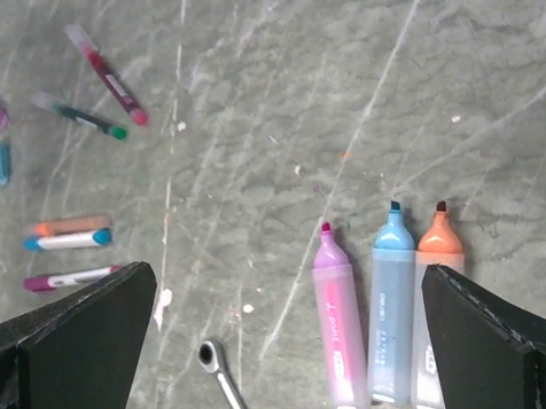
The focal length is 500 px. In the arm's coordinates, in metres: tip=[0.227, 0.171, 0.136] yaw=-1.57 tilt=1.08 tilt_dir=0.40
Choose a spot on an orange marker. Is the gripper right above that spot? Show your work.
Orange marker: pixel (439, 245)
Where the gripper would land: (443, 265)
Offset right in the image ~ 0.003 m
Offset up in the image ~ 0.010 m
Image right, in the arm's axes = (cos(yaw), sin(yaw)) = (cos(-1.57), sin(-1.57)) = (0.001, -1.000)
Image up, in the arm's axes = (-sin(yaw), cos(yaw)) = (1.000, 0.001)
Move = offset right * image right + offset up * image up = 0.003 * (0.001, -1.000) + 0.010 * (1.000, 0.001) = (0.010, -0.003) m
Target = tip + move = (0.227, 0.171) + (0.010, -0.003) = (0.237, 0.168) m
Distance to move = sqrt(0.010**2 + (-0.003)**2) = 0.010 m
Lined up (within 0.02 m)? 0.010 < 0.02, so yes
